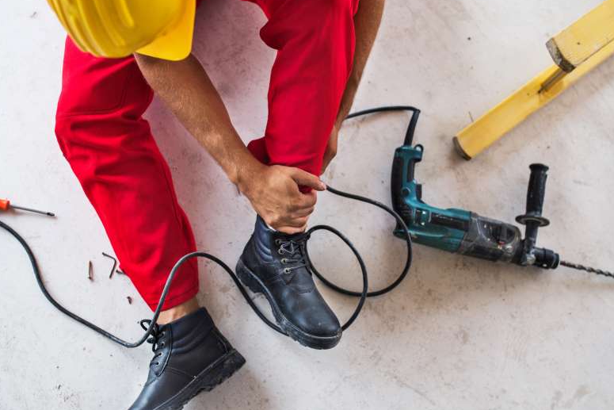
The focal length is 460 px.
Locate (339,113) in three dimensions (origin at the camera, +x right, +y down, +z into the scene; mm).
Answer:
(74, -209, 1043)

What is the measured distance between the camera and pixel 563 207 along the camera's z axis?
4.14ft

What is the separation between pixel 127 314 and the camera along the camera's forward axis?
3.77ft

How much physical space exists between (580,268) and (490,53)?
0.65 m

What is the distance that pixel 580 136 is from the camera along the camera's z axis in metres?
1.30

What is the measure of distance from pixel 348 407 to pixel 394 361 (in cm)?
16

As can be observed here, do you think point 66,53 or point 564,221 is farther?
point 564,221

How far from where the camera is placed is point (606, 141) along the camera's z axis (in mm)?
1306

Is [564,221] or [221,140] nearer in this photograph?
[221,140]

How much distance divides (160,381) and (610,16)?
137 cm

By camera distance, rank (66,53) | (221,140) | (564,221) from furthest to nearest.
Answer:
(564,221)
(66,53)
(221,140)

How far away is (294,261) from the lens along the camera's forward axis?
1.05 meters

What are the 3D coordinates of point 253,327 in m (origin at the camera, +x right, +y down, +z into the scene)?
(-0.13, 0.31, 1.16)

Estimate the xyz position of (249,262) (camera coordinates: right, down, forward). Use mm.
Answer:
(-134, 136, 1080)

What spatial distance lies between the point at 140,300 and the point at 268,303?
1.06 feet

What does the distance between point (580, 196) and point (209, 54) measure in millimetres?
1107

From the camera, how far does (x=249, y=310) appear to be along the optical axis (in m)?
1.17

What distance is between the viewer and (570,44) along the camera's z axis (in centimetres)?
111

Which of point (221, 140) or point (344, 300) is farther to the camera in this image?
point (344, 300)

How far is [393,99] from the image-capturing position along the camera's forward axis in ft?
4.25

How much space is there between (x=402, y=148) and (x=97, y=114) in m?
0.72

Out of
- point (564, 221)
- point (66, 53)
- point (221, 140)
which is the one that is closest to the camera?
point (221, 140)

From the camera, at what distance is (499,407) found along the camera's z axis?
1.14 meters
